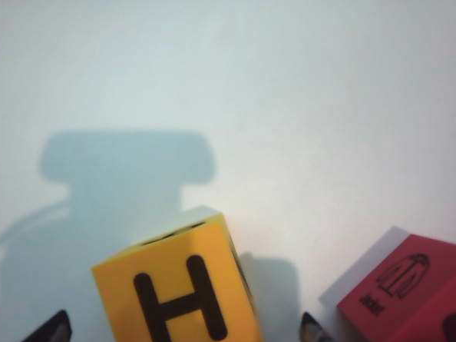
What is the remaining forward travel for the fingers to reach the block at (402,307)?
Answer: 2.8cm forward.
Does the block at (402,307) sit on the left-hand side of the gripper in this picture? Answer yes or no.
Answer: no
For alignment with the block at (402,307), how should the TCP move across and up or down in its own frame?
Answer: 7.8cm right / 2.4cm down.
